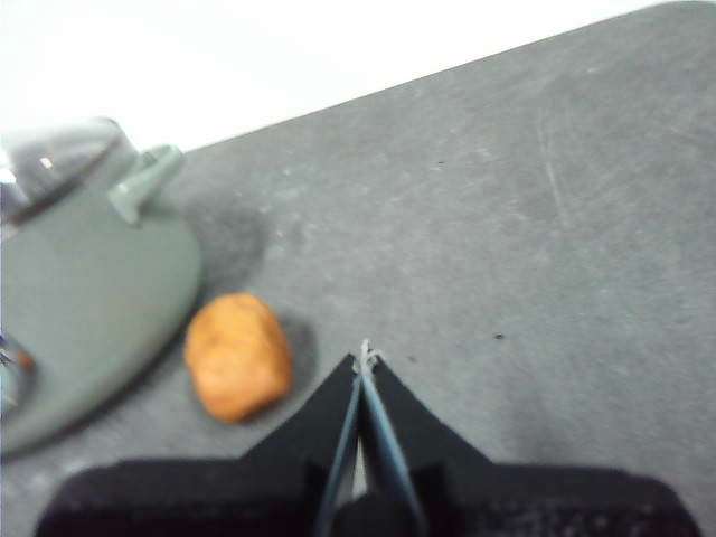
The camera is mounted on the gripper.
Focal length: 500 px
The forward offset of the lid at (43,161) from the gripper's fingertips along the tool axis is 30.7 centimetres.
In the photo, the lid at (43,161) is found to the left of the gripper.
